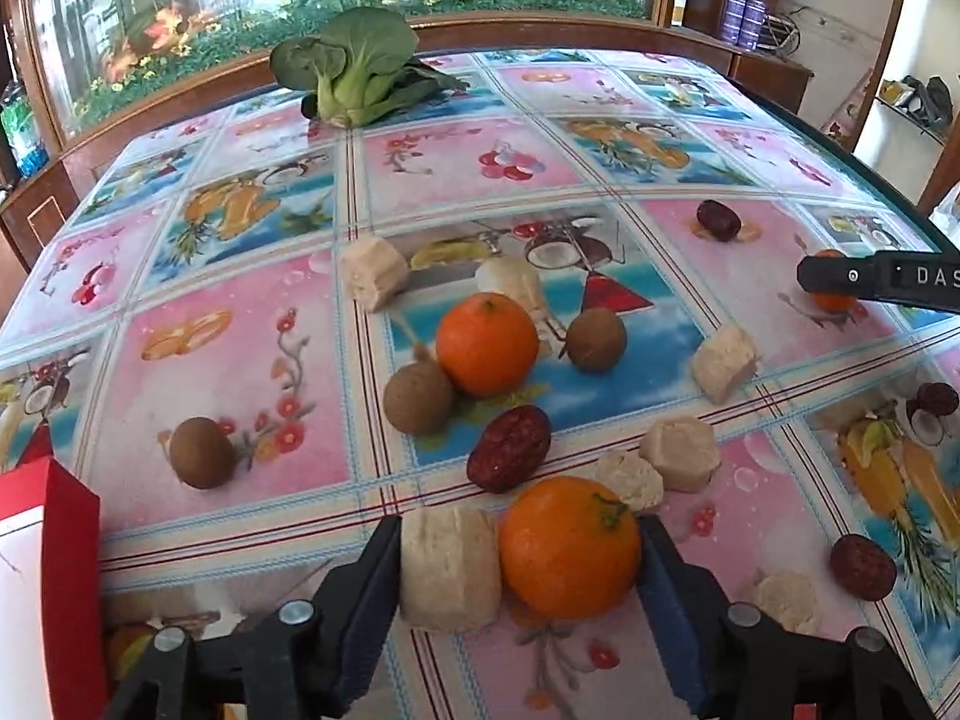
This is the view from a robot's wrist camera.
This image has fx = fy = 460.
Which has less clearance from the photo's top edge, the wrinkled dark red date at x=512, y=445 or the pale cut chunk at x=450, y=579? Answer in JSON.

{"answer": "the wrinkled dark red date"}

If the gripper ignored the item closer to the image's top edge, which of the pale cut chunk or the wrinkled dark red date would it pick? Answer in JSON.

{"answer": "the pale cut chunk"}

